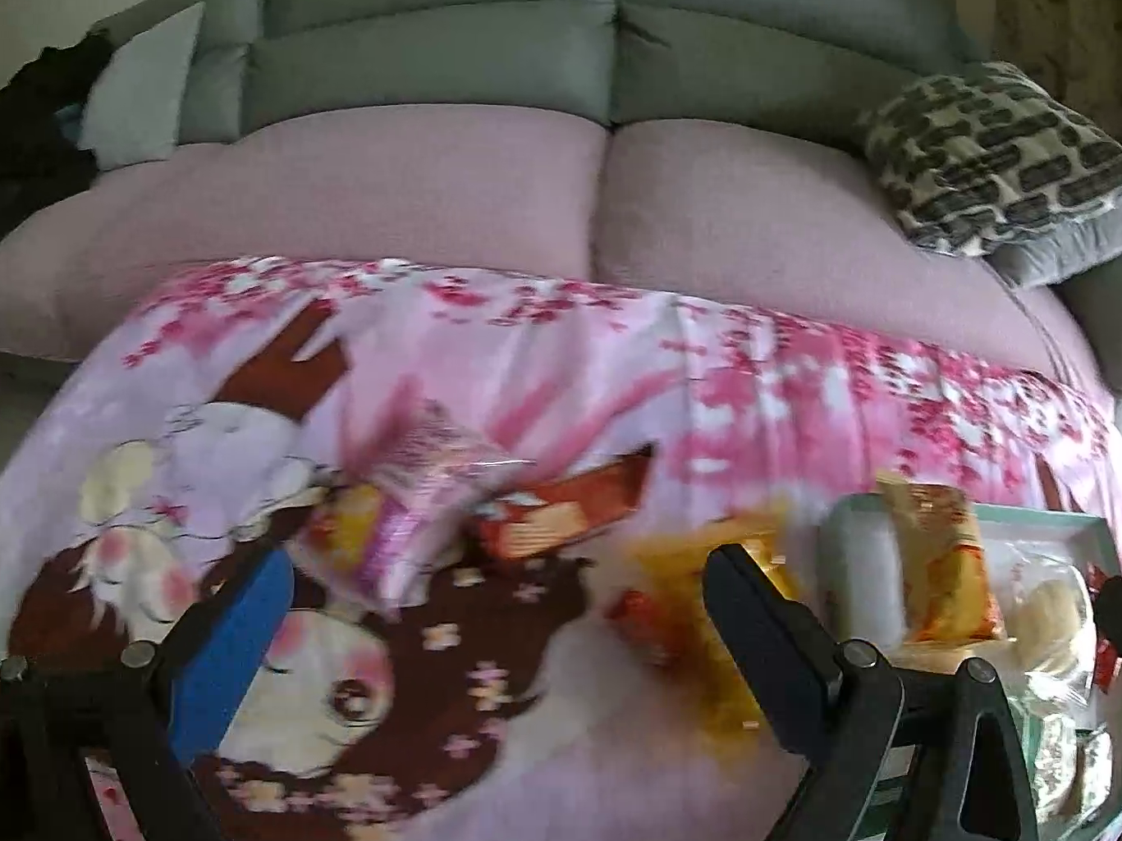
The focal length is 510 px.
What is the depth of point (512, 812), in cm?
14.5
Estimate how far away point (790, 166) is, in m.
0.526
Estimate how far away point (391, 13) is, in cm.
75.1
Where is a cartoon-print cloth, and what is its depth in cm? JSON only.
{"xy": [485, 747], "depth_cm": 16.4}
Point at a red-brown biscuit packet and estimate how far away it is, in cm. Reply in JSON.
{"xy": [530, 521], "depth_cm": 19.2}
